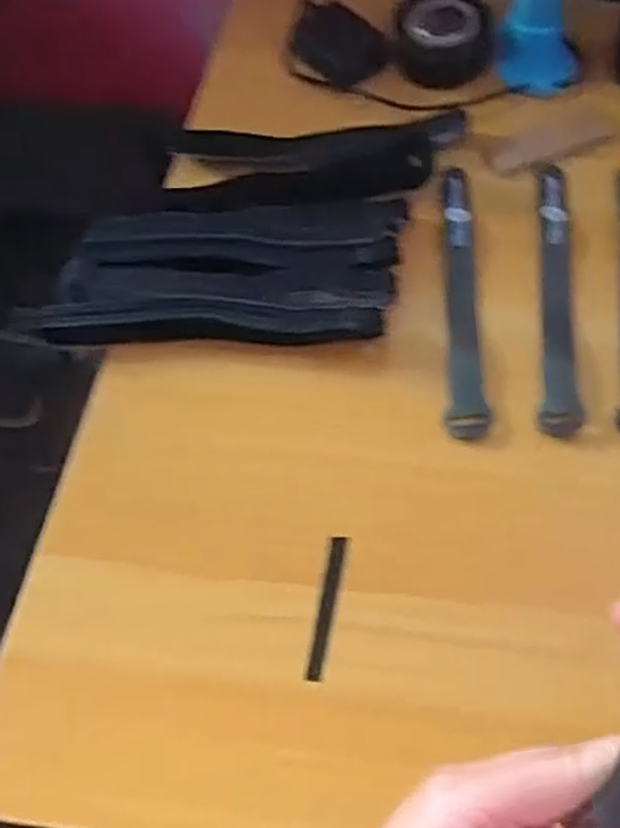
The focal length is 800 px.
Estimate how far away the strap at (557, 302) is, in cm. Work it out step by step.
Edge pixels: (560, 167), (560, 440)
Actual size ~ 16.3 cm
Size in the image = 440 - 167 = 273 px
Depth = focal length * actual size / size in the image = 800 * 16.3 / 273 = 47.8 cm
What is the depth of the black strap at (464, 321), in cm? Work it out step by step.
Edge pixels: (463, 169), (466, 442)
Actual size ~ 16.4 cm
Size in the image = sqrt((466 - 463)**2 + (442 - 169)**2) = 273 px
Depth = focal length * actual size / size in the image = 800 * 16.4 / 273 = 48.1 cm
